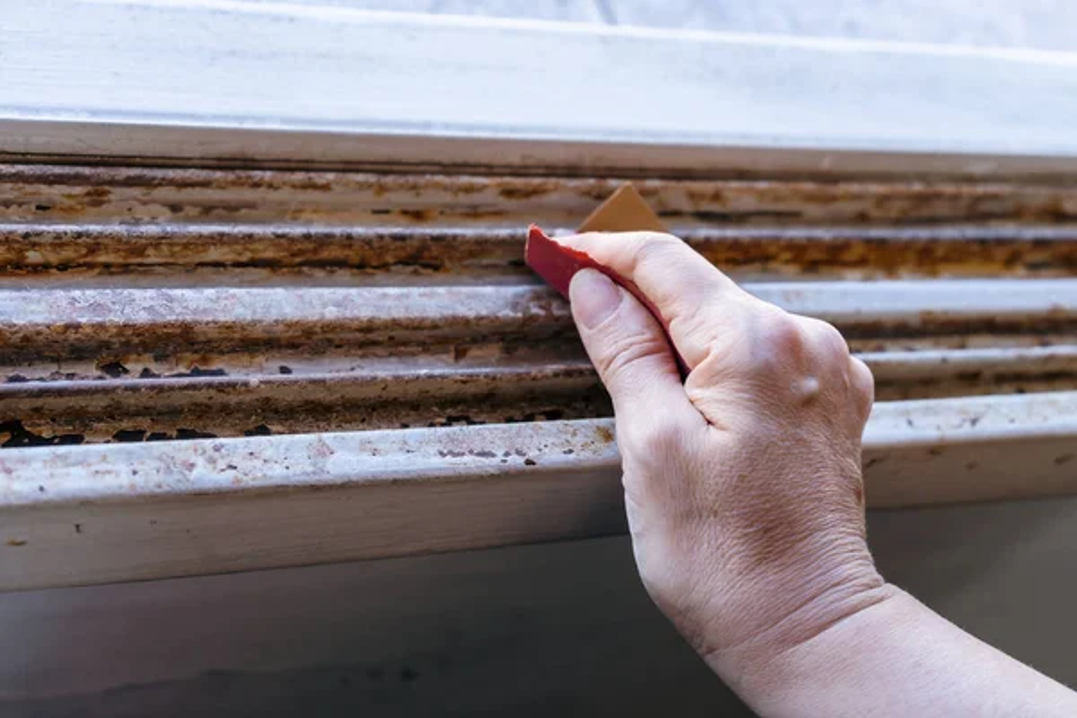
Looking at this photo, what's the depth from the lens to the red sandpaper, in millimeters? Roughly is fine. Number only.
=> 401
